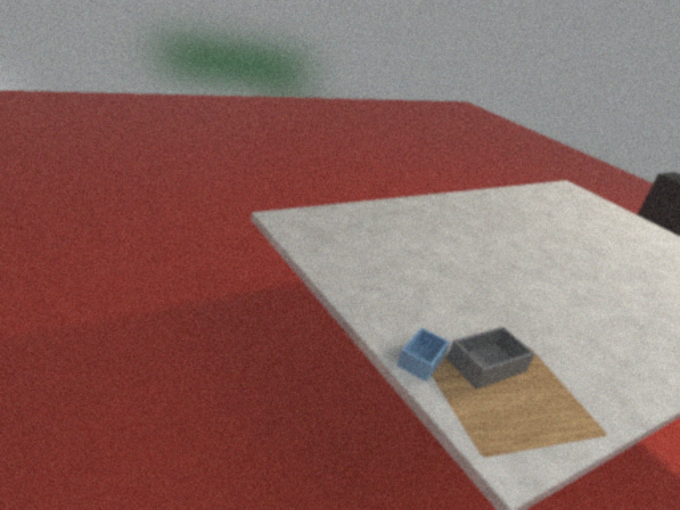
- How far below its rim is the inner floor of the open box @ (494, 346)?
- about 1.8 inches
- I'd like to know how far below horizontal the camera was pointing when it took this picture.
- about 30°
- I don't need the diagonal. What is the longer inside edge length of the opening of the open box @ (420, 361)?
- about 3.6 inches
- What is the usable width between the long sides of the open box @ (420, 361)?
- about 2.3 inches
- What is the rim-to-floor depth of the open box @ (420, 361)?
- about 1.6 inches
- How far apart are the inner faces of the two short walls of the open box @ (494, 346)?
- about 5.6 inches
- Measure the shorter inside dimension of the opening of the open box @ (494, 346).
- about 3.3 inches
